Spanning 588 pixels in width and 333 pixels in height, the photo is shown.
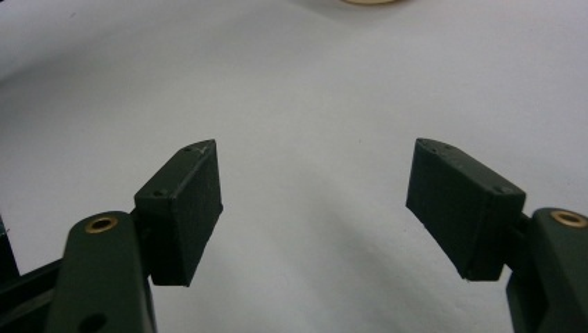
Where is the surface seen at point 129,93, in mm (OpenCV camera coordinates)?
(-135, -60, 248)

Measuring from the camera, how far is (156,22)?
0.309m

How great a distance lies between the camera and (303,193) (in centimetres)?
16.5

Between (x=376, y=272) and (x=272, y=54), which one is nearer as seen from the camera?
(x=376, y=272)

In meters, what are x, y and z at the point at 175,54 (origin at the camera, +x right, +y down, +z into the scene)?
(-0.106, -0.100, 0.269)

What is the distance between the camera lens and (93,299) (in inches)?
1.99

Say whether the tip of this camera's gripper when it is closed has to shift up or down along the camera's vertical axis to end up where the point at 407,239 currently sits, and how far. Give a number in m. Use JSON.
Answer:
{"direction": "down", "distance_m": 0.028}

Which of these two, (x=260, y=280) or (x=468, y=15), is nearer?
(x=260, y=280)

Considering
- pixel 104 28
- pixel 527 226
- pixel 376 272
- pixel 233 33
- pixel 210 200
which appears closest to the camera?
pixel 527 226

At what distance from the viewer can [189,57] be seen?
0.262m

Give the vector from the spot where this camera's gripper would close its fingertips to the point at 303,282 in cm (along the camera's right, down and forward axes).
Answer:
(-0.4, 4.7, 2.6)

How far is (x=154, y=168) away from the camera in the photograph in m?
0.195

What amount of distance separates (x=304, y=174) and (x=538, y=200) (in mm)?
114

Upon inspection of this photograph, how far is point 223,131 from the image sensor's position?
204mm

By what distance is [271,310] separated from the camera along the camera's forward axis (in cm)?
13.4

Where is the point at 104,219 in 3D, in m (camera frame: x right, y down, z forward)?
(-0.045, 0.013, 0.072)

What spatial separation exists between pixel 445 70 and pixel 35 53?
396 millimetres

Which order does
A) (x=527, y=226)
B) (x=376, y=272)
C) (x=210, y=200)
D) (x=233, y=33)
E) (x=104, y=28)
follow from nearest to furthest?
(x=527, y=226)
(x=210, y=200)
(x=376, y=272)
(x=233, y=33)
(x=104, y=28)

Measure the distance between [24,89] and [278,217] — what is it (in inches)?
11.42

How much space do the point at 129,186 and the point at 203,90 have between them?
8.9 centimetres

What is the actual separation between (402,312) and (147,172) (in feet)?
0.544

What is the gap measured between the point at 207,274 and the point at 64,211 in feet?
0.368

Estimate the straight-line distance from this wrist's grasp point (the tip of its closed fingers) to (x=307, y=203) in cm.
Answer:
5.1

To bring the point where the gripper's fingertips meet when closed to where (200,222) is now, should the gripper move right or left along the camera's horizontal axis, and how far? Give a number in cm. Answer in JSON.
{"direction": "left", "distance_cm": 3.6}

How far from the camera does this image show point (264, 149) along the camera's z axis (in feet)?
0.618

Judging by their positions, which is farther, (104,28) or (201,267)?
(104,28)

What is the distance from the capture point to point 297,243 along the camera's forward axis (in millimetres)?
149
